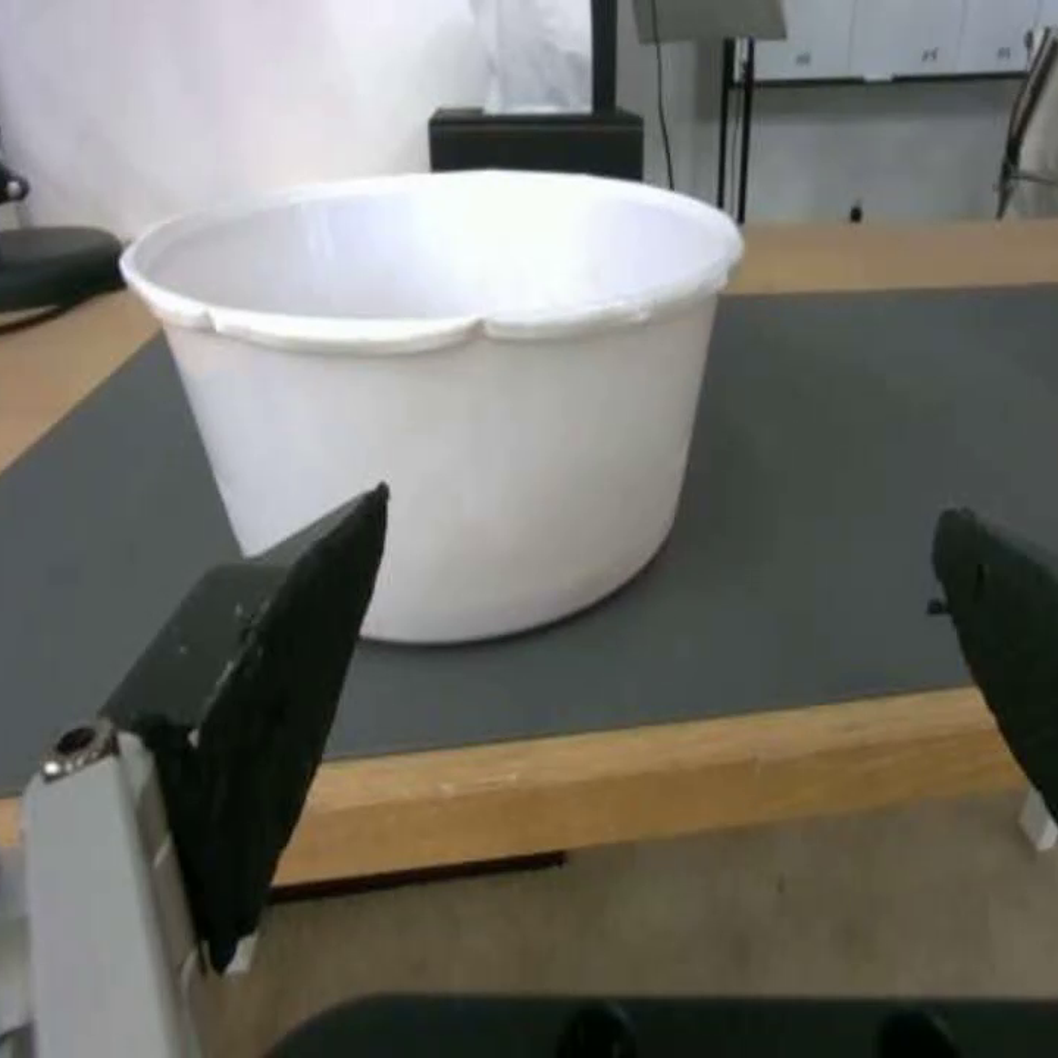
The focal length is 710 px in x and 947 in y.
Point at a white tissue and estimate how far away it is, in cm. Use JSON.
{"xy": [538, 49], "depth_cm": 66.8}
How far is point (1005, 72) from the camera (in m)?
2.813
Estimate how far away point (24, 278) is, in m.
0.546
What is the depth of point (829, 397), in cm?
41.6
